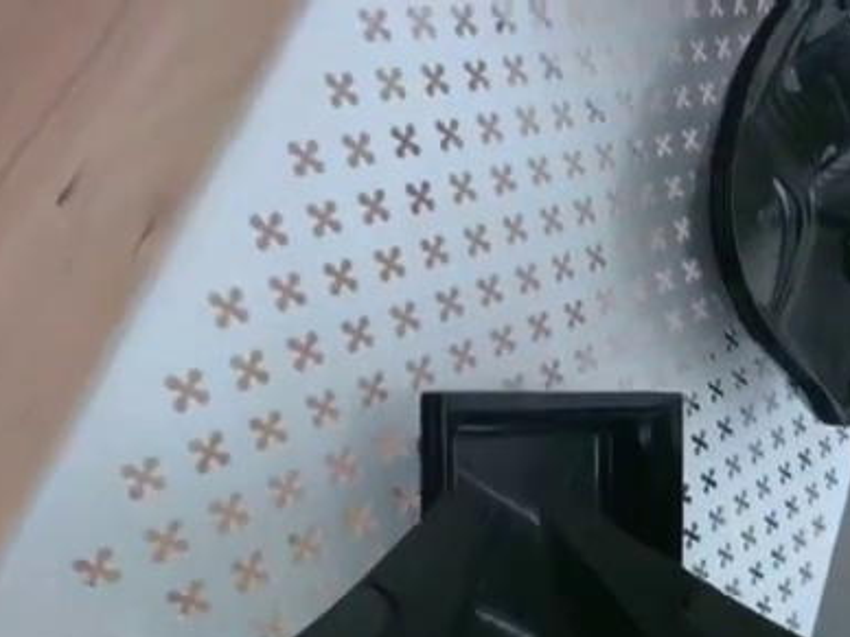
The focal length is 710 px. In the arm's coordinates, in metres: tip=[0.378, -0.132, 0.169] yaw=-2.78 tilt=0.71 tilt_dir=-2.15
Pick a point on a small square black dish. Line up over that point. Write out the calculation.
Small square black dish: pixel (550, 462)
Spot straight below the gripper: (389, 498)
Offset right in the image ≈ 0.019 m
Offset up in the image ≈ 0.008 m
Image right, in the arm's axes = (cos(yaw), sin(yaw)) = (cos(-2.78), sin(-2.78)) = (-0.935, -0.354)
Image up, in the arm's axes = (-sin(yaw), cos(yaw)) = (0.354, -0.935)
Move = offset right × image right + offset up × image up = 0.019 × (-0.935, -0.354) + 0.008 × (0.354, -0.935) = (-0.015, -0.014) m
Goal = tip + move = (0.378, -0.132) + (-0.015, -0.014) = (0.363, -0.146) m
Length of the move = √((-0.015)² + (-0.014)²) = 0.021 m
Lined up to begin with (within 0.02 m)? 0.021 ≥ 0.02, so no
